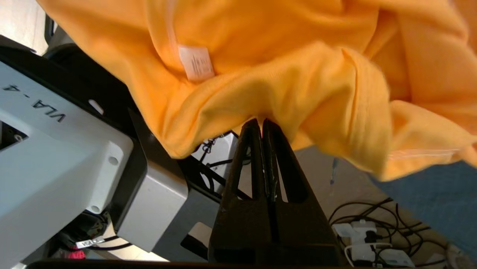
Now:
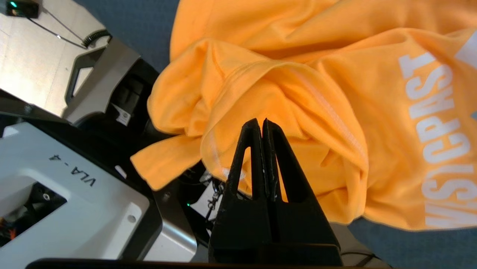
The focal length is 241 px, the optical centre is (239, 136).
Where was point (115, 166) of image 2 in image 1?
[89, 101]
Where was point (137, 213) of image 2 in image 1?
[119, 154]
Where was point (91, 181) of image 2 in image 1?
[59, 117]
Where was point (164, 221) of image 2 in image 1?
[149, 163]
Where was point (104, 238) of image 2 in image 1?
[82, 181]
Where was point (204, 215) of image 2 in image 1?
[197, 157]
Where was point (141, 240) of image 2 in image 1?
[127, 184]
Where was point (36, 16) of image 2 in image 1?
out of view
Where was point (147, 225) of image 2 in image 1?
[133, 168]
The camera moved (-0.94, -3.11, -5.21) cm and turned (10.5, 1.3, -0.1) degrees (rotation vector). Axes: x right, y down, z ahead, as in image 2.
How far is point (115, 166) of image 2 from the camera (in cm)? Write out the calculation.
In image 1: (89, 101)
Lens distortion: small
With the camera's turn undone = (89, 101) rotated by (-10.5, -1.3, 0.1) degrees = (83, 145)
Shift in x = 83 − 115 = -32 px
Pixels from centre = 83 − 239 = -156 px
Depth = (focal length × move right − pixels from centre × move ahead) ÷ shift = (241 × (-0.94) − (-156) × (-5.21)) ÷ (-32) = (-226.54 − 812.76) ÷ (-32) = -1039.3 ÷ (-32) = 32.5 cm
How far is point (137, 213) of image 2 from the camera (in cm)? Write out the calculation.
In image 1: (119, 154)
Lens distortion: small
With the camera's turn undone = (119, 154) rotated by (-10.5, -1.3, 0.1) degrees = (108, 200)
Shift in x = 108 − 137 = -29 px
Pixels from centre = 108 − 239 = -131 px
Depth = (focal length × move right − pixels from centre × move ahead) ÷ shift = (241 × (-0.94) − (-131) × (-5.21)) ÷ (-29) = (-226.54 − 682.51) ÷ (-29) = -909.05 ÷ (-29) = 31.3 cm
